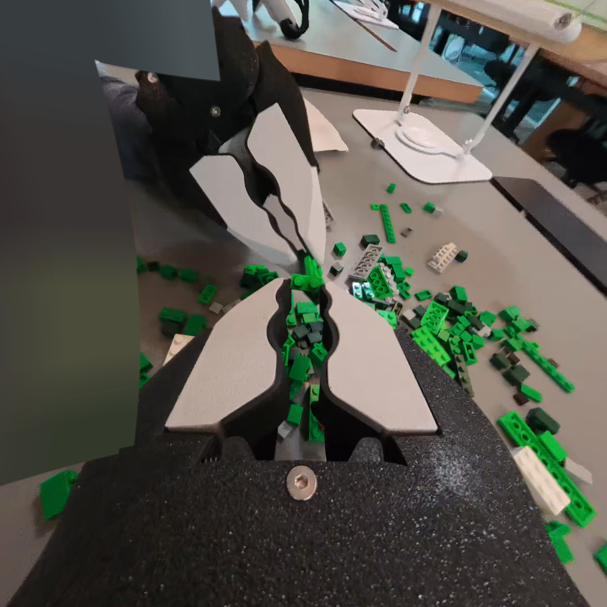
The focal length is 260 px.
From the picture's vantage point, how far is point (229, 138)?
161mm

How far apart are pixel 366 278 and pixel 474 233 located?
7.11 inches

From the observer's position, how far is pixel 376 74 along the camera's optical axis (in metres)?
0.502

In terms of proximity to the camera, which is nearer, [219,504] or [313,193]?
[219,504]

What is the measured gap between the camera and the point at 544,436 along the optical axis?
174 mm

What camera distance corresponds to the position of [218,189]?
152mm

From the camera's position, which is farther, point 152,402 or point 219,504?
point 152,402

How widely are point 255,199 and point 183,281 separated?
3.59 inches

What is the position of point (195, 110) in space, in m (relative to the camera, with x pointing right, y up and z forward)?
(-0.061, 0.109, 0.146)

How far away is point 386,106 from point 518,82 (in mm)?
1704

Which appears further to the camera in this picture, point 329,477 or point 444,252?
point 444,252

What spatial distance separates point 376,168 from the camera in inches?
14.25

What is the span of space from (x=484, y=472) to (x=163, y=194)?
0.987ft

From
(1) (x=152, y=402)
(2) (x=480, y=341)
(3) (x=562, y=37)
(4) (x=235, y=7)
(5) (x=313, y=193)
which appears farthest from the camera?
(4) (x=235, y=7)

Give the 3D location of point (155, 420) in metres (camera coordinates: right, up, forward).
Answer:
(-0.037, -0.029, 0.064)

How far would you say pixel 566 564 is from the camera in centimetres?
14.2

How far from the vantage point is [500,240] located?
0.316 m

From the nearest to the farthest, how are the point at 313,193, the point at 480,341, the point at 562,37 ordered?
the point at 313,193 < the point at 480,341 < the point at 562,37

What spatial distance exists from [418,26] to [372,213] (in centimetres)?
392.2

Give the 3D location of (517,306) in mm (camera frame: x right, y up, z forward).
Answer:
(211, -3, 254)

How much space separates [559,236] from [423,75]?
42.0cm

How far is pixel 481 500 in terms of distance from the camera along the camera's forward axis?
0.166 feet

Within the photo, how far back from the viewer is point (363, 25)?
2.330 ft
